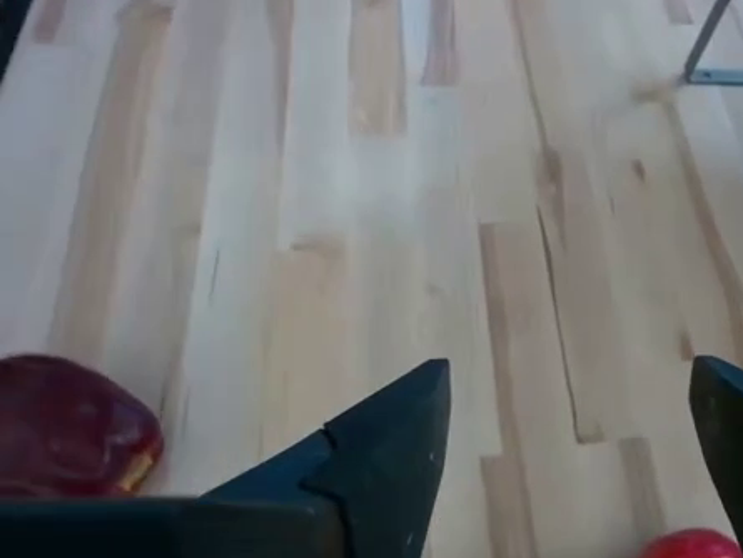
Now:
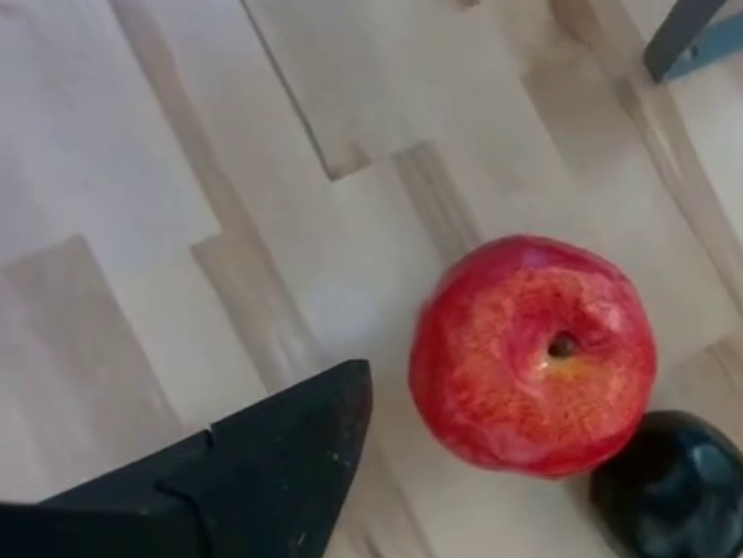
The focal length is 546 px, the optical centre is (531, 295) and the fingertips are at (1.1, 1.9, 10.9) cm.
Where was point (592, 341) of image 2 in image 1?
out of view
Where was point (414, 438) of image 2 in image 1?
out of view
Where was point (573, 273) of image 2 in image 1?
out of view
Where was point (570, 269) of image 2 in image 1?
out of view
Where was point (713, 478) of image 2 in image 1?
out of view
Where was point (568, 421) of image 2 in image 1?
out of view
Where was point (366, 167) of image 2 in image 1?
[602, 442]
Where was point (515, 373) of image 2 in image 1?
out of view
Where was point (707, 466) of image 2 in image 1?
out of view
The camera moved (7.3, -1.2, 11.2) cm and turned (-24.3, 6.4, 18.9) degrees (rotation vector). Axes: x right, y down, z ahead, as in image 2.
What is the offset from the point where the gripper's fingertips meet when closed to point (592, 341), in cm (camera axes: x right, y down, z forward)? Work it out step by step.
Match in image 1: out of view, so can't triangulate
Depth ≈ 15.5 cm
Right of the camera = (x - centre x) · depth / focal length = (592 - 531) · 15.5 / 546 = 1.7 cm
Down from the camera = (y - centre y) · depth / focal length = (341 - 295) · 15.5 / 546 = 1.3 cm
Offset = (right, down, depth) - fingertips = (1.7, 1.3, 15.5) - (1.1, 1.9, 10.9) = (0.6, -0.6, 4.6) cm
Between the fingers? no
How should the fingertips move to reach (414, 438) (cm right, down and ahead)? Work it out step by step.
Match in image 1: out of view, so can't triangulate
Depth ≈ 20.9 cm
Right of the camera = (x - centre x) · depth / focal length = (414 - 531) · 20.9 / 546 = -4.5 cm
Down from the camera = (y - centre y) · depth / focal length = (438 - 295) · 20.9 / 546 = 5.5 cm
Offset = (right, down, depth) - fingertips = (-4.5, 5.5, 20.9) - (1.1, 1.9, 10.9) = (-5.6, 3.6, 10.0) cm
Between the fingers? no
